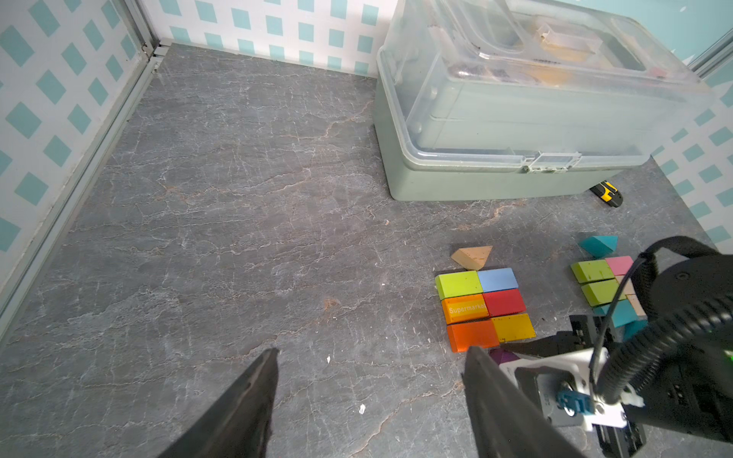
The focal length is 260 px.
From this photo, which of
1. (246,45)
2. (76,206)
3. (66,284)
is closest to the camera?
(66,284)

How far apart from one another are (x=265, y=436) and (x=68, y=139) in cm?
52.9

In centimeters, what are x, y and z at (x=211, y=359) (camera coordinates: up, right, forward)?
(-13.7, -16.8, 27.1)

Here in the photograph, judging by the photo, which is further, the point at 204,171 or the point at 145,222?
the point at 204,171

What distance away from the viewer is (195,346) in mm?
273

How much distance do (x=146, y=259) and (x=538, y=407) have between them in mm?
413

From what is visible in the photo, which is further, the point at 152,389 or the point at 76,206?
the point at 76,206

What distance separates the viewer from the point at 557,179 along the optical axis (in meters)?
0.415

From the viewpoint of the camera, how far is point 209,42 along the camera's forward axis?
1.700ft

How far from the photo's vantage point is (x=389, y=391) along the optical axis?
0.951 feet

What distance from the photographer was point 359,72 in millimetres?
586

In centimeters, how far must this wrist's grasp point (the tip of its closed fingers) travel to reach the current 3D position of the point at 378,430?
23.7

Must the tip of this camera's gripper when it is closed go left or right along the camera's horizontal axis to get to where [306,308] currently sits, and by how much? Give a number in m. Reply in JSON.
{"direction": "left", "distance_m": 0.078}

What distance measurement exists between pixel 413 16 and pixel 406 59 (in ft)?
0.145

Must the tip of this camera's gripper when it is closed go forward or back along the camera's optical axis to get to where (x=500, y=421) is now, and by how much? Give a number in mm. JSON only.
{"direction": "back", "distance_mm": 25}

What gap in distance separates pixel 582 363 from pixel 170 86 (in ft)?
2.101

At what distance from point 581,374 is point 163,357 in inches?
15.13

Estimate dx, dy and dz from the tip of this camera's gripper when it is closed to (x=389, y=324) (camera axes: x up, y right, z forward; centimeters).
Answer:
(-7.1, 2.6, 22.9)

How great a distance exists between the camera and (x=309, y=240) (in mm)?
355

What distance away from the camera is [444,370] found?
1.025ft

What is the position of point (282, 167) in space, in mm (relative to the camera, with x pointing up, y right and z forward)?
(79, -136, 400)

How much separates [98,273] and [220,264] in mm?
123

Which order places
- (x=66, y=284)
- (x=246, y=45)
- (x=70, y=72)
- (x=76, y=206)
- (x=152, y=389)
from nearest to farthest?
1. (x=152, y=389)
2. (x=66, y=284)
3. (x=76, y=206)
4. (x=70, y=72)
5. (x=246, y=45)

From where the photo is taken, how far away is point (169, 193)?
34.4cm

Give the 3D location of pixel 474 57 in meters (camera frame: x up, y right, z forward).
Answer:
(0.148, 0.101, 0.247)

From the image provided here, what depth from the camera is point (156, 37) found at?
50.2 cm
